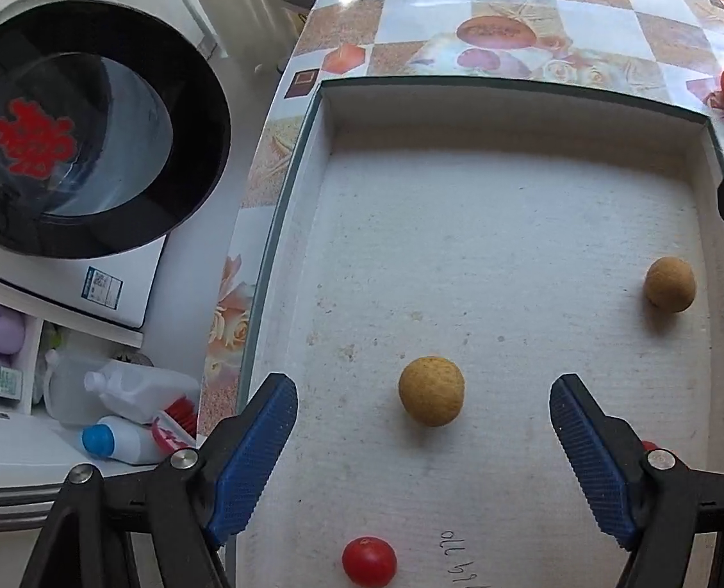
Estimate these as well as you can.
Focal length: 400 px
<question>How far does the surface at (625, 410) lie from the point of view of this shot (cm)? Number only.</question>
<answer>13.7</answer>
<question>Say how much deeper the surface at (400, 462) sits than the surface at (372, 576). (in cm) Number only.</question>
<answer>2.7</answer>
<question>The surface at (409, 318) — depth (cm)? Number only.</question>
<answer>17.3</answer>
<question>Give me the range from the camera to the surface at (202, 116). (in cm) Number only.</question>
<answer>45.9</answer>
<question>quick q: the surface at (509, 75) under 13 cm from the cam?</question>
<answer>no</answer>
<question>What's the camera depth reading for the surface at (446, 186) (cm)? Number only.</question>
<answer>18.6</answer>
